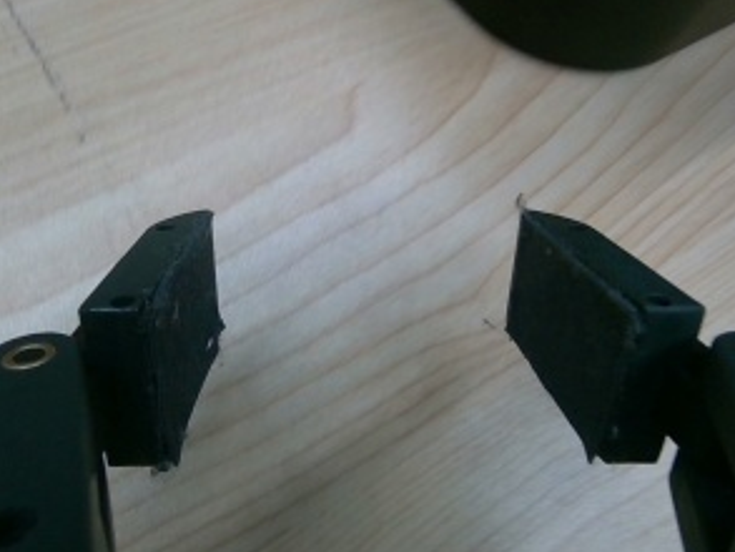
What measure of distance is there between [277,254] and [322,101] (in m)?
0.048

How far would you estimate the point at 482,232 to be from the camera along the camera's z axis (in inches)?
5.43

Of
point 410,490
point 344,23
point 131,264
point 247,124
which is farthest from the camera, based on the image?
point 344,23

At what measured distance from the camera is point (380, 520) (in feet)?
0.350

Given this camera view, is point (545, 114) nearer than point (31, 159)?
No

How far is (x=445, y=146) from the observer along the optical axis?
147 millimetres

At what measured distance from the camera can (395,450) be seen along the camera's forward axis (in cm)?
11.3

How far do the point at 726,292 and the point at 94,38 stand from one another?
180 mm

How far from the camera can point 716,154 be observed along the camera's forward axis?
0.160 metres

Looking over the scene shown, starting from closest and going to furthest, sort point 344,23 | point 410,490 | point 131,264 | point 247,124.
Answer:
point 131,264 → point 410,490 → point 247,124 → point 344,23

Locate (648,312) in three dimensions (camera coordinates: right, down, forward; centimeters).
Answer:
(3.7, 0.5, 7.5)

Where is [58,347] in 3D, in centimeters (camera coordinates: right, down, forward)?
(-4.1, 1.0, 7.0)

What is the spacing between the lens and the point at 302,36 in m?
0.157

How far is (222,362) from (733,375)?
88 millimetres

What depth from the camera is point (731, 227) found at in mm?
150

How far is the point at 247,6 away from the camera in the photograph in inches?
6.25

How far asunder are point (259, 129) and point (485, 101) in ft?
0.211

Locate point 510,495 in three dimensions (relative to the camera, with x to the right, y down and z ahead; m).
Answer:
(0.029, 0.044, 0.113)

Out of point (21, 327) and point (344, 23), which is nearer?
point (21, 327)

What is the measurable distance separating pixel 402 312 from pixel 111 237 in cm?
7.0

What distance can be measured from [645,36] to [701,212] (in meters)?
0.052

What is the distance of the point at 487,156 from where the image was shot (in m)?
0.148
